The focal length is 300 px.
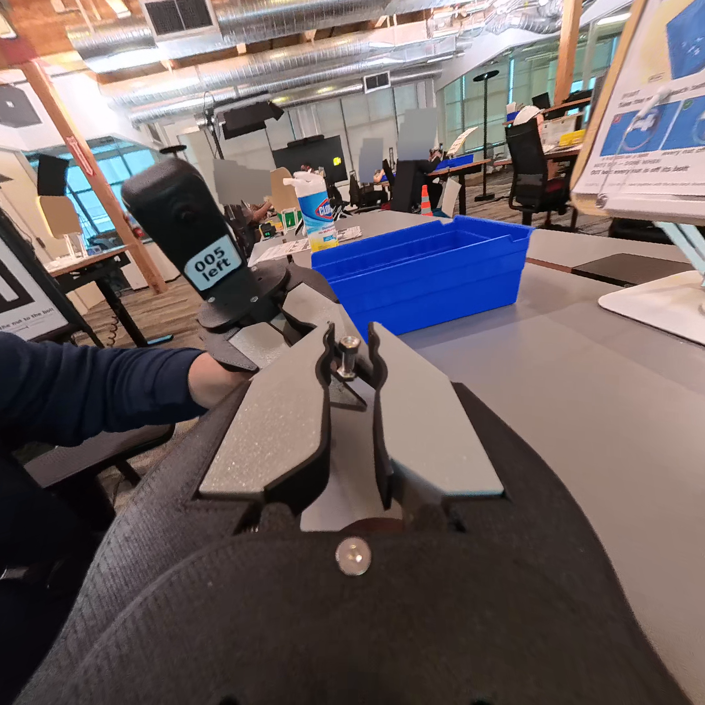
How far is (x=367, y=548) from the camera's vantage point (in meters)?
0.051

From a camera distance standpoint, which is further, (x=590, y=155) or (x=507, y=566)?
(x=590, y=155)

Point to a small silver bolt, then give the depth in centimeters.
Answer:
[349, 354], 14.0 centimeters

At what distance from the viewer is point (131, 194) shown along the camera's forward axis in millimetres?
158

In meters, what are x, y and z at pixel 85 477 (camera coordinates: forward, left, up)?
(0.430, 0.389, -0.182)

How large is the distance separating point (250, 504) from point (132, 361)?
1.310ft

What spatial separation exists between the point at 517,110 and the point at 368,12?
2611 millimetres

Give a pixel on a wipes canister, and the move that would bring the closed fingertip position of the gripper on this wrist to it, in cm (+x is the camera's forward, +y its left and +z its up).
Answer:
(316, 217), offset (65.0, 9.7, 35.2)

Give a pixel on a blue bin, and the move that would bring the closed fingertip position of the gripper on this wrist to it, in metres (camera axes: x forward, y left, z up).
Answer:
(419, 290), offset (0.230, -0.088, 0.066)

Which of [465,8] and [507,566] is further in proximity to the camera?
[465,8]

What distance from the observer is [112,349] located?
0.389 meters

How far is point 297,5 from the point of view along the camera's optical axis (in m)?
3.262

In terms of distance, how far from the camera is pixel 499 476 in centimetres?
6.7

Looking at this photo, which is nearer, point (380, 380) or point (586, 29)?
point (380, 380)

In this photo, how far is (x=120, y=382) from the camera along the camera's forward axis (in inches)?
14.18

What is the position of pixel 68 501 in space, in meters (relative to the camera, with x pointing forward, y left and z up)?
(0.446, 0.429, -0.225)

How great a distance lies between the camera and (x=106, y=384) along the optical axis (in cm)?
36.0

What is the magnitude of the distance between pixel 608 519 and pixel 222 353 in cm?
25.5

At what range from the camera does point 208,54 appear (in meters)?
4.543

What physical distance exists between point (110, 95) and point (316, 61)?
323.9cm
